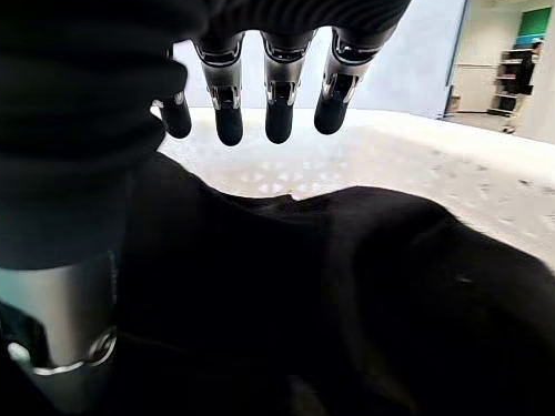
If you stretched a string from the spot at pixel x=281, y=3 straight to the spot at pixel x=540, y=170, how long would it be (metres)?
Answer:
around 0.160 m
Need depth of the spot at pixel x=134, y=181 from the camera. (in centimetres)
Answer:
around 12.5 cm
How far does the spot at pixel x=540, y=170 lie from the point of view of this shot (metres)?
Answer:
around 0.175 m
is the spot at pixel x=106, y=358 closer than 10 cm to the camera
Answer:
yes
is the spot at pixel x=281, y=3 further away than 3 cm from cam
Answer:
yes
